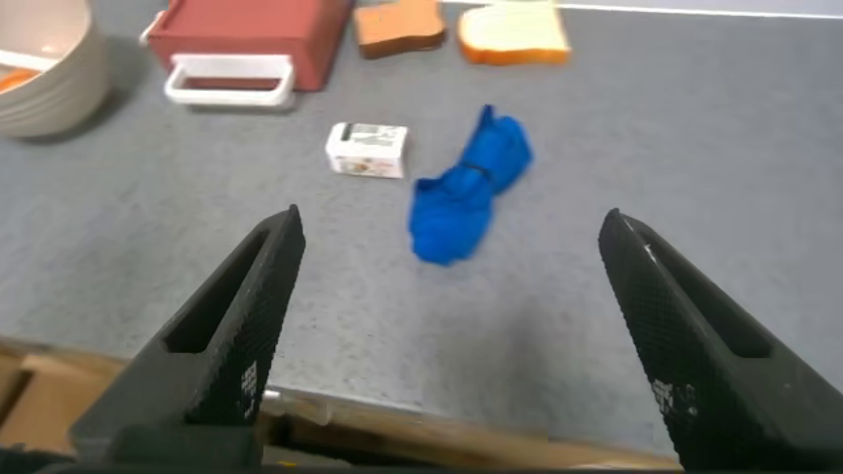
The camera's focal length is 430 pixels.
Prompt: How long is the white handle at (220, 66) (inches)? A rough figure will do. Leave out the unit.
Response: 6

Prompt: How far away from the viewer does the white handle at (220, 66) sit (inches)? A rough figure will do. Leave out the unit.
Response: 20

